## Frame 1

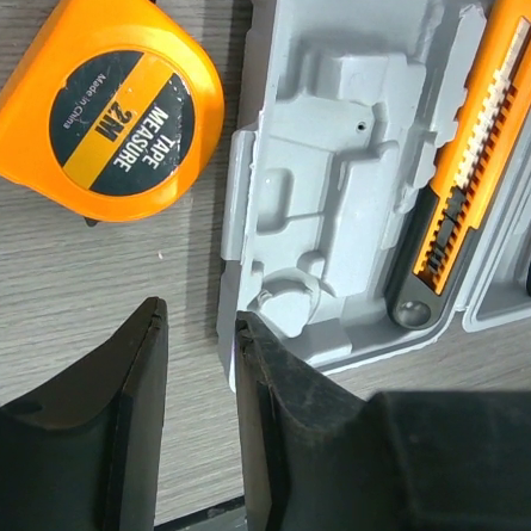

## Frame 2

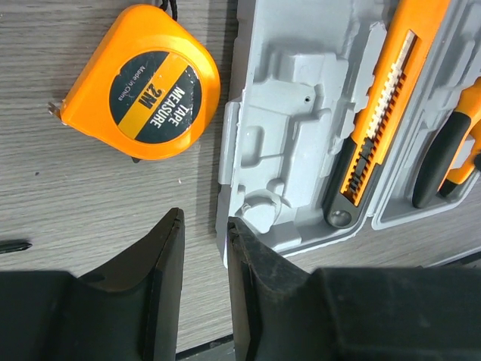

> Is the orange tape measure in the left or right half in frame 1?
left
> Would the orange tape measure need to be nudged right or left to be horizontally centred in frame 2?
right
